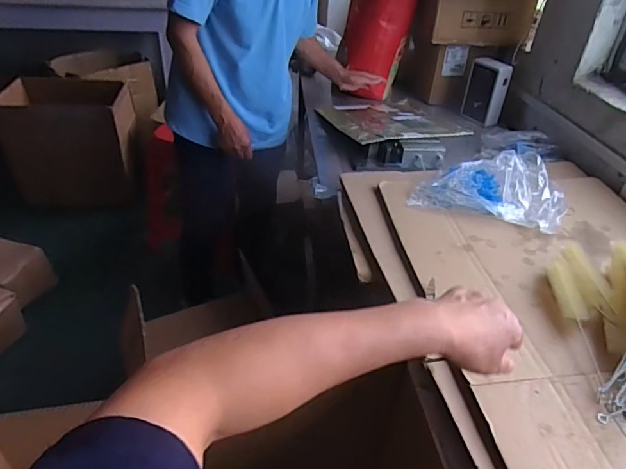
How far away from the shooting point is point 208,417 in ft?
1.009

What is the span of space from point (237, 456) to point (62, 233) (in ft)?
4.418

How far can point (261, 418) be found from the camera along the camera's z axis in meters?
0.346

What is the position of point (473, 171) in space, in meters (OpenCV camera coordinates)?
(0.343, -0.134, 0.990)

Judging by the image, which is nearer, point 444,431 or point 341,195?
point 444,431

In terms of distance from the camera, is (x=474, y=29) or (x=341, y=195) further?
(x=474, y=29)

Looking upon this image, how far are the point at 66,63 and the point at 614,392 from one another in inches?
106.08

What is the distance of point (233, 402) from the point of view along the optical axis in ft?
1.075

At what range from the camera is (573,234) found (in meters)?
0.909

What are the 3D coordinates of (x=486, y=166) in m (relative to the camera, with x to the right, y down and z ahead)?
(0.373, -0.147, 0.996)

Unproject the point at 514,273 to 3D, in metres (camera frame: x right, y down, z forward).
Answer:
(0.341, 0.066, 0.787)

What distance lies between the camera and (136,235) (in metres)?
2.073

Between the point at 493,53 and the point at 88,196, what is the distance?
1633 mm

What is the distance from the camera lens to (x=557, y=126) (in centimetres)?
123.9

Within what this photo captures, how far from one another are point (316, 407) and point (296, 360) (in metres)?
0.715

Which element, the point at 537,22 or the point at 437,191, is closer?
the point at 437,191

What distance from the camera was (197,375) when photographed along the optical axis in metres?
0.312

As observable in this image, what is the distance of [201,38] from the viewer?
1093mm

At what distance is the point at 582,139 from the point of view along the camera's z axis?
3.772ft

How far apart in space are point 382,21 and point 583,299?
3.511ft

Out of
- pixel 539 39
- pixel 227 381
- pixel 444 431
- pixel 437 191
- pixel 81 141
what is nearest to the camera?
pixel 227 381

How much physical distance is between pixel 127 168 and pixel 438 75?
53.56 inches

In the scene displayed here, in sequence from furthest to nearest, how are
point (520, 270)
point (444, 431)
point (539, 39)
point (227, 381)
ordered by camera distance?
point (539, 39), point (520, 270), point (444, 431), point (227, 381)
